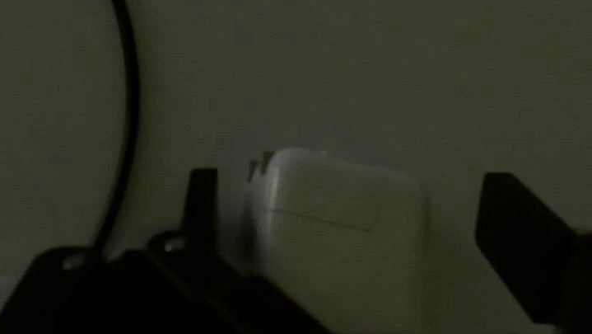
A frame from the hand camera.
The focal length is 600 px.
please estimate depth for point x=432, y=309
It's 186 mm away.
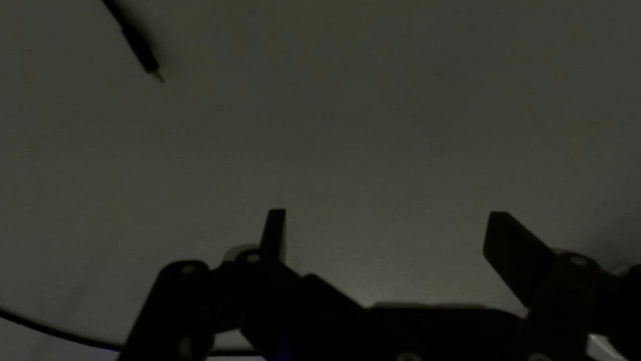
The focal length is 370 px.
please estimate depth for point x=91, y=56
It's 163 mm away.
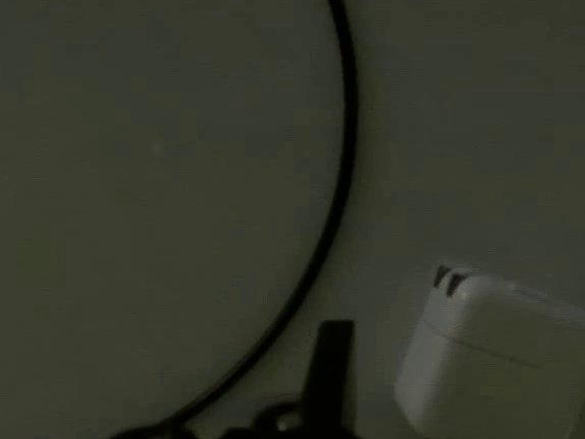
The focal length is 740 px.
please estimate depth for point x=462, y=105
It's 207 mm away.
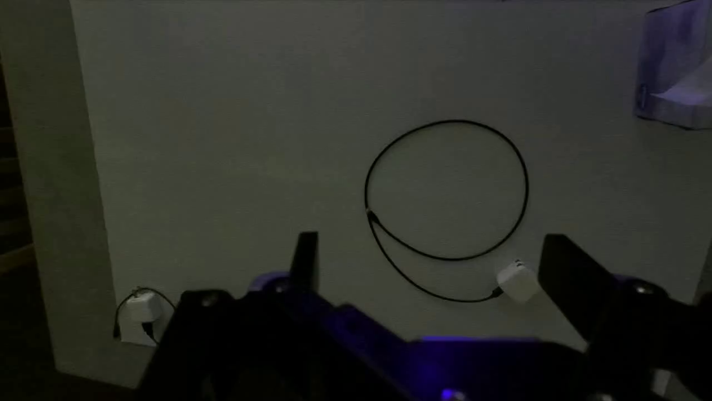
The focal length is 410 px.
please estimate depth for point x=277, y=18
It's 555 mm away.
